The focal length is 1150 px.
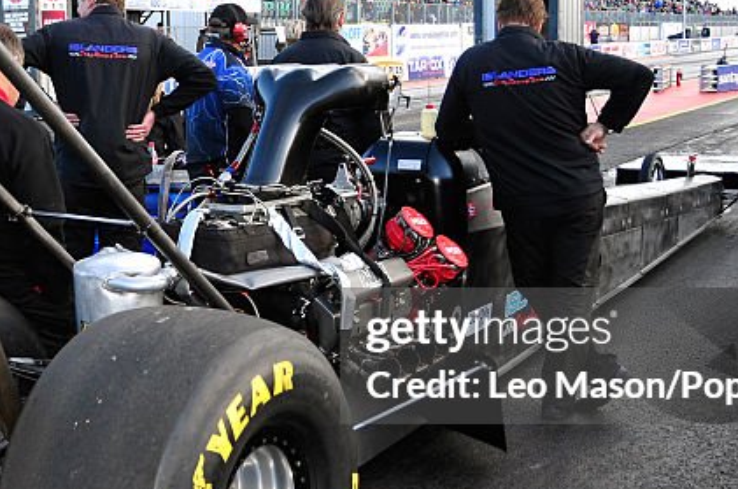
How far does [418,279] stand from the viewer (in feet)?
13.9

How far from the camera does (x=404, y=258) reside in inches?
169

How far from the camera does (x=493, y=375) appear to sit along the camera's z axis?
443cm

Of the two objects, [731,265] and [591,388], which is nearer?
[591,388]

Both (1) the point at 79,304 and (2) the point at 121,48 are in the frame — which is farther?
(2) the point at 121,48

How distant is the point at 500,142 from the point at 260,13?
26.1 metres

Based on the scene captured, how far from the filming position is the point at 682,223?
770 centimetres

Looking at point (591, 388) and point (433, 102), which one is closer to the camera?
point (591, 388)

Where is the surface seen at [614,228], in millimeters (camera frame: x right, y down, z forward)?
(1215, -91, 6142)

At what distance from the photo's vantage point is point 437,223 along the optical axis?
4.81 metres

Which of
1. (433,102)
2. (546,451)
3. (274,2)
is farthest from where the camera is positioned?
(274,2)

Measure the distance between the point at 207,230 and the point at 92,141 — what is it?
1.80 meters

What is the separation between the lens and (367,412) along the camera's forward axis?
12.6 feet

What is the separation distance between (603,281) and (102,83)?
2.73 m

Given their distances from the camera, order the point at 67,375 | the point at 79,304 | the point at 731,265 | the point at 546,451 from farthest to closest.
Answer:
1. the point at 731,265
2. the point at 546,451
3. the point at 79,304
4. the point at 67,375

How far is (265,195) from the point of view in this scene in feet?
12.8

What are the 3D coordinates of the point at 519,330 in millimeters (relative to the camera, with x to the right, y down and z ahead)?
(579, 334, 4778)

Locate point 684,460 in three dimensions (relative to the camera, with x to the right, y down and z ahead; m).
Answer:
(1.12, 0.77, 4.51)

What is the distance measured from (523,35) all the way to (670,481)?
1773 millimetres

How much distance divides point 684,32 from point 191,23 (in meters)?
42.3

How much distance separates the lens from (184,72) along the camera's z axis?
5209 millimetres

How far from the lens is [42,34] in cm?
508

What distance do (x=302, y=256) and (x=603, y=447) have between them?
1.57 metres
